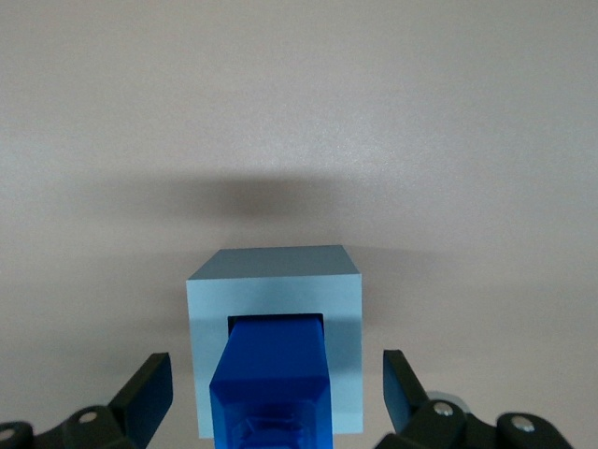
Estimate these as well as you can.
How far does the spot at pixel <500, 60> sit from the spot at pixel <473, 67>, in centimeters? 2.0 cm
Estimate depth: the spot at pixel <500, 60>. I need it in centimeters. 25.0 cm
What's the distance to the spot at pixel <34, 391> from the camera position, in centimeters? 27.2 cm
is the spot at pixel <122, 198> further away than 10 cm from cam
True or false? True
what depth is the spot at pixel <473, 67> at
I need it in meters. 0.251 m
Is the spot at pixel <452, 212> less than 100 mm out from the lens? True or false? False
